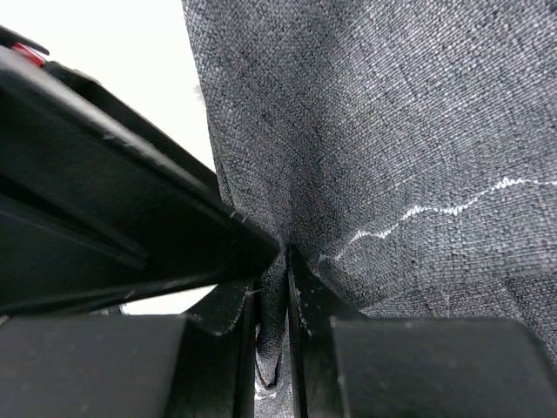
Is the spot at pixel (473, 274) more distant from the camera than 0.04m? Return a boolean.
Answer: true
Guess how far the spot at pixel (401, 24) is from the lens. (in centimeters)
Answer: 9.3cm
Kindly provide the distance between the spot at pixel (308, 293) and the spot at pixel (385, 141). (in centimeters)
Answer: 5.3cm
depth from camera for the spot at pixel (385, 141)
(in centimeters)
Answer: 10.7cm
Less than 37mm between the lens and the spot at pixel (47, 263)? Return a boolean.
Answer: false
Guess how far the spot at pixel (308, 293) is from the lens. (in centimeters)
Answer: 9.7cm
